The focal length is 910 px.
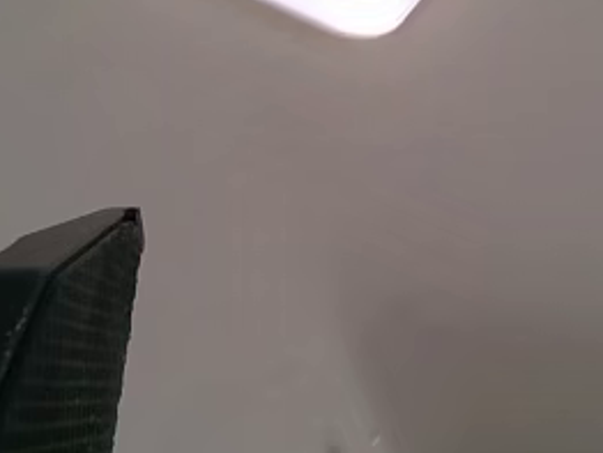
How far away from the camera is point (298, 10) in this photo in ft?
0.996

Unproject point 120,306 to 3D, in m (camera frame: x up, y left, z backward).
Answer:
(-0.008, 0.019, -0.097)

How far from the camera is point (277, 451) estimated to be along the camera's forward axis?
0.215 m

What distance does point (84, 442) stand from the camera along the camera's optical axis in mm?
83

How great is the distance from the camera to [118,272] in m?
0.096

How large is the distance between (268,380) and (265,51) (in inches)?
4.58

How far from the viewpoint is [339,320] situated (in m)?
0.233

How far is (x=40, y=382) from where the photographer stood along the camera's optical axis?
0.072 meters

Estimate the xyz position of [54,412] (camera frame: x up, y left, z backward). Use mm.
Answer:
(-15, 20, -74)

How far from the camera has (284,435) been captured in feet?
0.713

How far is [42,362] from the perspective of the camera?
0.072m

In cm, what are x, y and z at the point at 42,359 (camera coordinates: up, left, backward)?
(-1.0, 2.0, -7.2)

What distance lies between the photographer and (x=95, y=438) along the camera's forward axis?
87 millimetres
